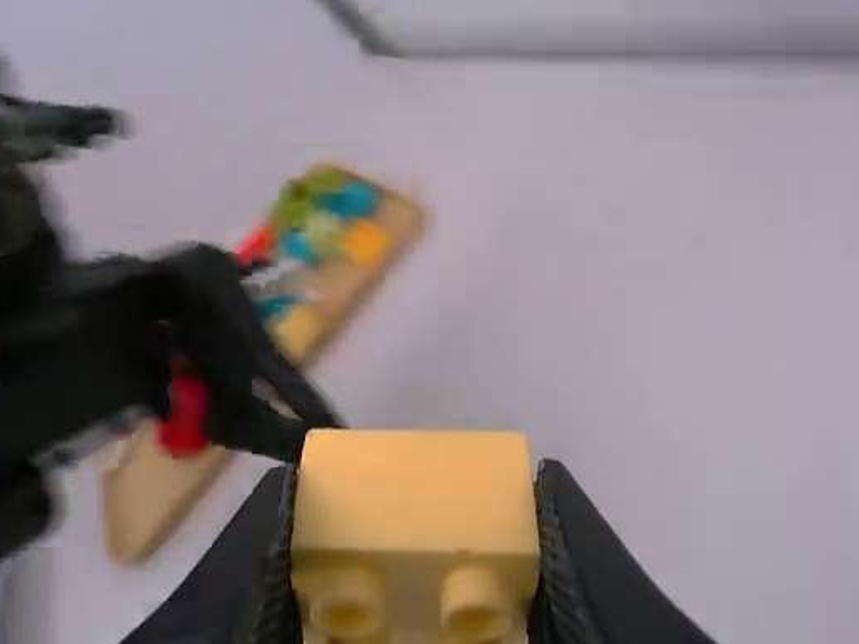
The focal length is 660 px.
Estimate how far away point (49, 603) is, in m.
0.571
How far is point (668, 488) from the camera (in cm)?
28.0
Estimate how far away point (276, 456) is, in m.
0.202
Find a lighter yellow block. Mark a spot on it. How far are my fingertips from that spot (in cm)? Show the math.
Where the fingertips would meet: at (418, 501), depth ~ 9.5 cm
Lighter yellow block: at (414, 521), depth ~ 8.2 cm
Ahead = object depth - fingertip depth = 8.2 - 9.5 = -1.3 cm
Right of the fingertips ~ -0.1 cm
Down from the fingertips ~ -0.2 cm
Total distance = sqrt(ahead**2 + right**2 + down**2) = sqrt((-1.3)**2 + (-0.1)**2 + (-0.2)**2) = 1.3 cm
